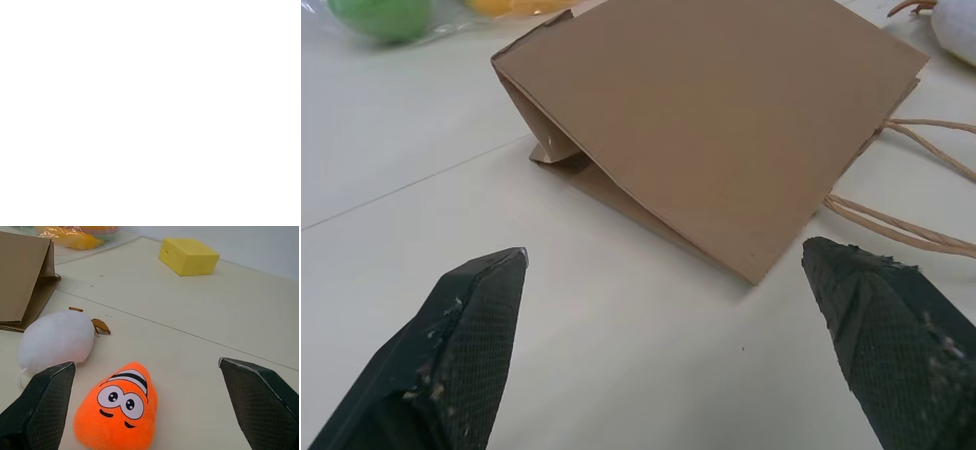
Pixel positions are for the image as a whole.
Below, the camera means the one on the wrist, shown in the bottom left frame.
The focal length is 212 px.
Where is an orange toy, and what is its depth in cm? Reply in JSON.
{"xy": [120, 410], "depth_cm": 14.9}
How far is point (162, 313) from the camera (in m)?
0.336
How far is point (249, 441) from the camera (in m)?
0.078
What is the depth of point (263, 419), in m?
0.070
